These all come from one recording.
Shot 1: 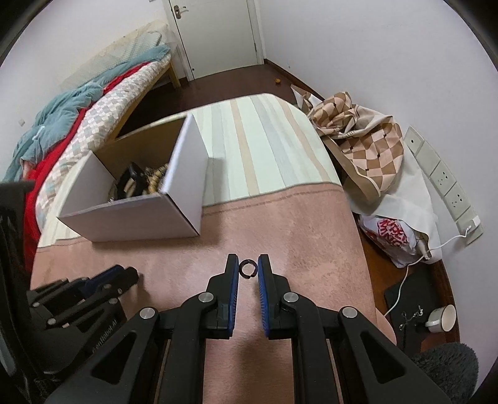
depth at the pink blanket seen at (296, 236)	16.8 centimeters
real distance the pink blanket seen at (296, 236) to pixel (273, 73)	197.0 centimeters
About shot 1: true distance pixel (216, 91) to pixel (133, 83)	82.6 centimeters
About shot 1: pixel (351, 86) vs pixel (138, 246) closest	pixel (138, 246)
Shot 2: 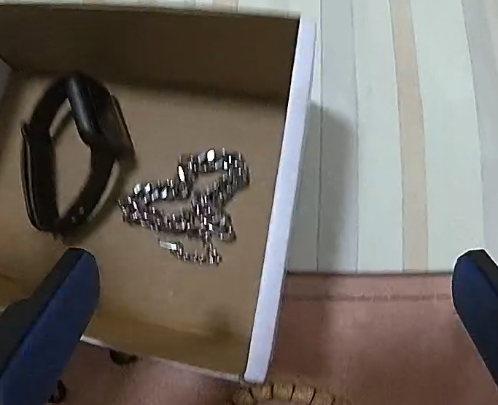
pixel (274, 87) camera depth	19.3 centimeters
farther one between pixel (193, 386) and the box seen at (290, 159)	pixel (193, 386)
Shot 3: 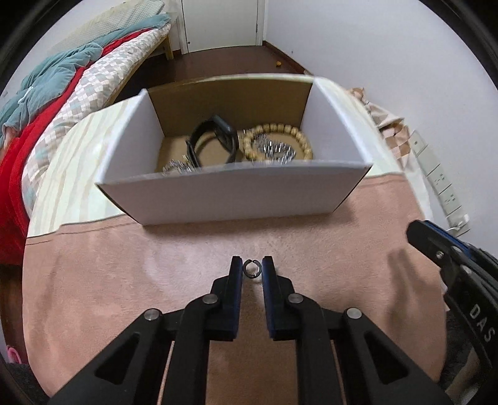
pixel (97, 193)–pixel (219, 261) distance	16.3 centimeters
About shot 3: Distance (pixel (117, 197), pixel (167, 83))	148.4 centimeters
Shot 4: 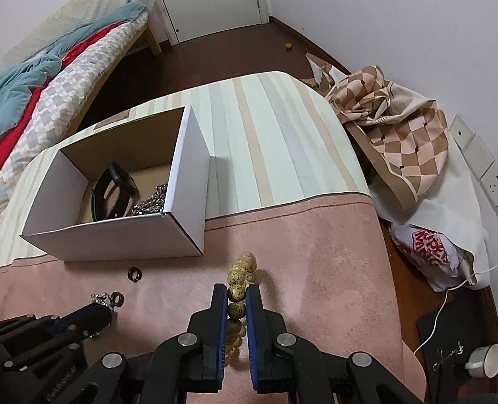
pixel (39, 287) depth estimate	19.9 centimeters
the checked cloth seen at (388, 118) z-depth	54.6 centimeters
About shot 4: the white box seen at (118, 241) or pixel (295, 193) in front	the white box seen at (118, 241)
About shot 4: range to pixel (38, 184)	31.1 centimeters
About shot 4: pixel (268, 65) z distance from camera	127.6 centimeters
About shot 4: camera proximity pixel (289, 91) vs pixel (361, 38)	pixel (289, 91)
